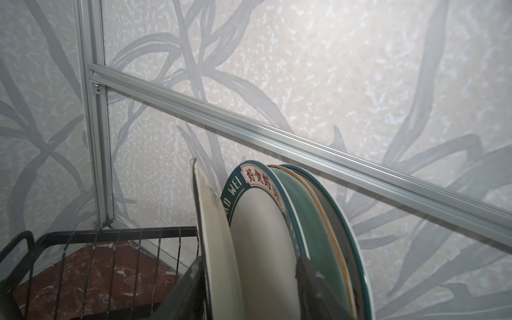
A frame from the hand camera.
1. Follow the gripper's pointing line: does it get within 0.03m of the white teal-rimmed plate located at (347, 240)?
Nope
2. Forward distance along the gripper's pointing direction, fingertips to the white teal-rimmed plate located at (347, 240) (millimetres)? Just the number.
21
